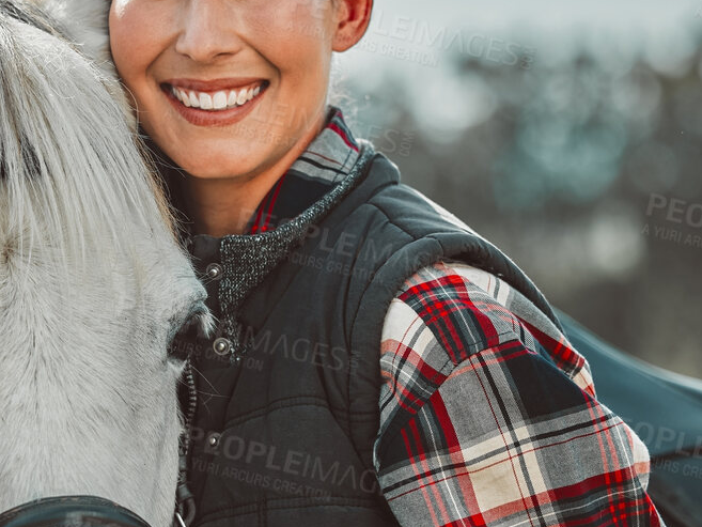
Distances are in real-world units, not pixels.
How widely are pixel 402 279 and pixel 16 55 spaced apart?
708 millimetres

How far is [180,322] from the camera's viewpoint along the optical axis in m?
1.57

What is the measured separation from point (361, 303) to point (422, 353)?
4.4 inches

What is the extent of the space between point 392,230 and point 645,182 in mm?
40273

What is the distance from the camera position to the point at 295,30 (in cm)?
171

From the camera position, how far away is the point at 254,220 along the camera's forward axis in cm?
175

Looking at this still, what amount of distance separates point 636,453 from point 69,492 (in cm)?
75

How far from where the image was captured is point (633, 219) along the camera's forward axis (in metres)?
39.3

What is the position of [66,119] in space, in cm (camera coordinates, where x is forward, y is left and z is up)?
(163, 43, 22)

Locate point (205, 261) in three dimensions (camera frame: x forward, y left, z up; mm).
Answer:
(1772, 237, 3)

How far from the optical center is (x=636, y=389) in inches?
90.0

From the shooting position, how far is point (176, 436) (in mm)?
1585

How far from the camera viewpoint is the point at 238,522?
153 centimetres

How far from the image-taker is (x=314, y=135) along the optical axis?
5.96 ft

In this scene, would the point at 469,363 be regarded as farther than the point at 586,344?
No

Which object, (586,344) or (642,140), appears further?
(642,140)

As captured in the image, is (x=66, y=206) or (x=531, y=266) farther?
(x=531, y=266)

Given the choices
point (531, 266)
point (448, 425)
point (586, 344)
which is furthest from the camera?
point (531, 266)

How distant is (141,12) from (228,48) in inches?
7.2

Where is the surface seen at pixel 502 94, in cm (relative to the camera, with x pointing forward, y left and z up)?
(3985, -521, 584)

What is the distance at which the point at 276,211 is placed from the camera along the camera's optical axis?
1718mm

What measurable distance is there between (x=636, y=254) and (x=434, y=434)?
37.0 metres

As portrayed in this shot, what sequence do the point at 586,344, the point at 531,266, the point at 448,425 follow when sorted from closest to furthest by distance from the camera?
the point at 448,425
the point at 586,344
the point at 531,266
